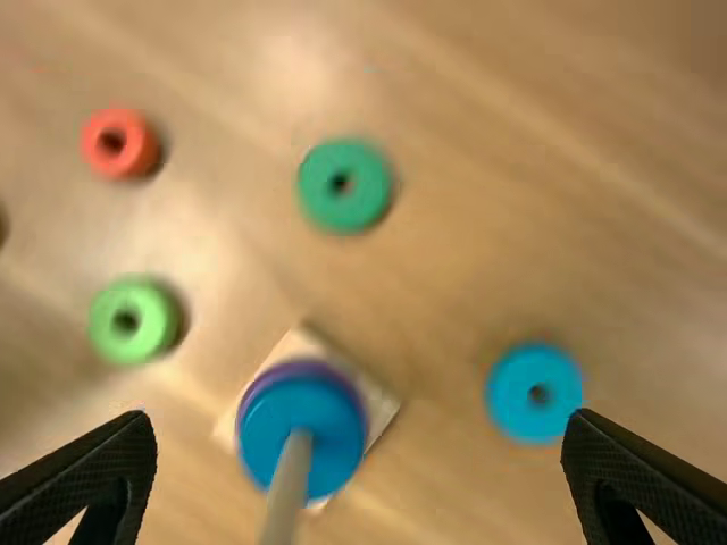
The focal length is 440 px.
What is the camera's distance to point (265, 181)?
0.287 m

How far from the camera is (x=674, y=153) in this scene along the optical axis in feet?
0.958

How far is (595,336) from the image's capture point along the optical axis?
0.961 feet

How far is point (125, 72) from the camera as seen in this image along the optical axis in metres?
0.284

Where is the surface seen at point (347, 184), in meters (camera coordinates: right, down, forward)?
(-0.006, -0.056, 0.276)

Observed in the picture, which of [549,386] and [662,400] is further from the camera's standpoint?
[662,400]

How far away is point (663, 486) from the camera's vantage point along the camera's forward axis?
0.207 ft

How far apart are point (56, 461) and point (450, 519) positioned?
28.1cm

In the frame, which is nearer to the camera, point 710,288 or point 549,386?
point 549,386

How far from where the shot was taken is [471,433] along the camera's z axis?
292mm

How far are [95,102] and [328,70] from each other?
0.153m

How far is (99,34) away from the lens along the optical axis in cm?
28.3

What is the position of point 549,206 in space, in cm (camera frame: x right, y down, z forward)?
(12.8, -4.6, 29.1)

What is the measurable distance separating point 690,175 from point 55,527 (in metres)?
0.368

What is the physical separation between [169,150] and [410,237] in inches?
6.56

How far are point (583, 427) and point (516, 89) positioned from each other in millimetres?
261

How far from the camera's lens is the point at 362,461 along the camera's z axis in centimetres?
29.0

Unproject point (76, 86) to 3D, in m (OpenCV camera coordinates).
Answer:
(-0.181, -0.122, 0.283)

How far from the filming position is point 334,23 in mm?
286

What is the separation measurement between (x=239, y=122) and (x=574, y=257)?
23.8 centimetres
